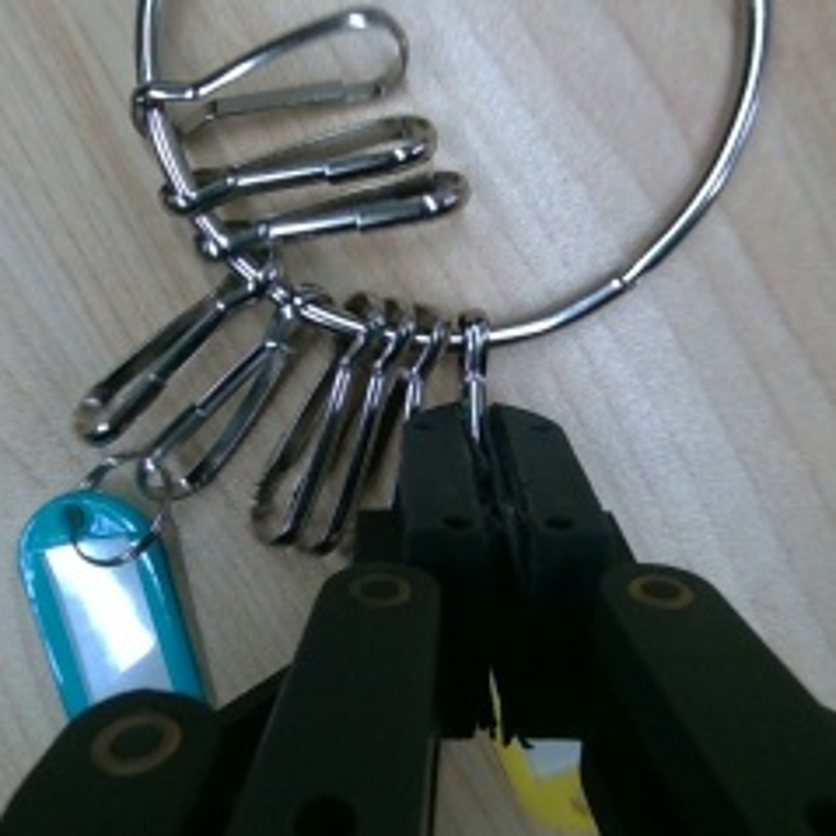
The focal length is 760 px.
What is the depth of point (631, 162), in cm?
11.0
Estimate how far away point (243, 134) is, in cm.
11.1
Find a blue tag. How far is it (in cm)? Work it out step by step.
Position in the image: (106, 606)
Opposite edges: (41, 625), (174, 583)
Size in the image = sqrt((174 - 41)^2 + (625 - 583)^2) = 139 px
Physical size: about 2.1 cm
Depth = focal length * physical size / size in the image = 760 * 2.1 / 139 = 11.5 cm
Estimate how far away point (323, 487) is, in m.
0.12
